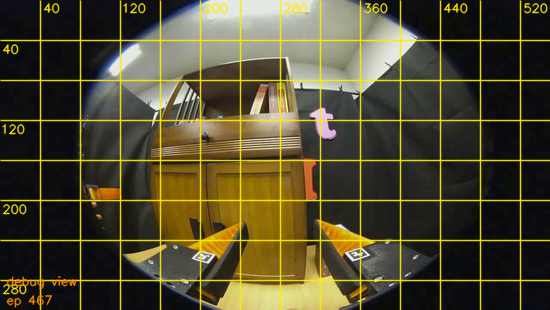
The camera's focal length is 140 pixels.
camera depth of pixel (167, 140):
15 in.
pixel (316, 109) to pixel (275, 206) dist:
37 in.
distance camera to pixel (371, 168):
33 in.
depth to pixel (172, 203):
14 in.
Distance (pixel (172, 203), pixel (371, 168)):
47 in.
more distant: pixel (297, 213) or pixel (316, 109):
Pixel (316, 109).
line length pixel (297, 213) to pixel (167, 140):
21 in.
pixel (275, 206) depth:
14 in.
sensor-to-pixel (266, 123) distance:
16 in.
